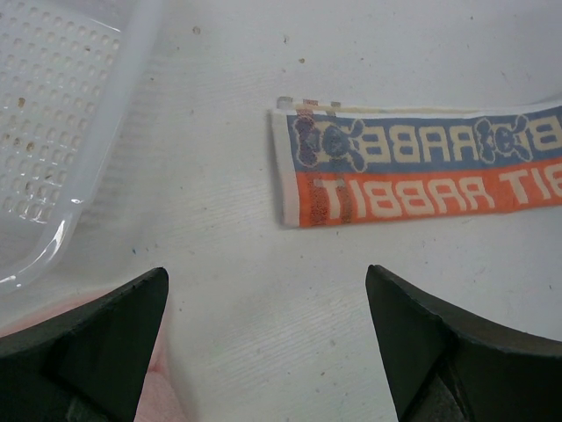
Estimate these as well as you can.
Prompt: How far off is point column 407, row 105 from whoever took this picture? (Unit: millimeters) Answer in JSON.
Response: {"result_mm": 385}

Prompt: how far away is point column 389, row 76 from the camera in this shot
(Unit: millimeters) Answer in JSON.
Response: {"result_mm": 383}

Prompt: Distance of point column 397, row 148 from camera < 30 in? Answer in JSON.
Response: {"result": true}

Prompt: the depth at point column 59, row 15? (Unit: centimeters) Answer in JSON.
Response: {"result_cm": 29.3}

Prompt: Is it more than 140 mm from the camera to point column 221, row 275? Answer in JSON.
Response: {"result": true}

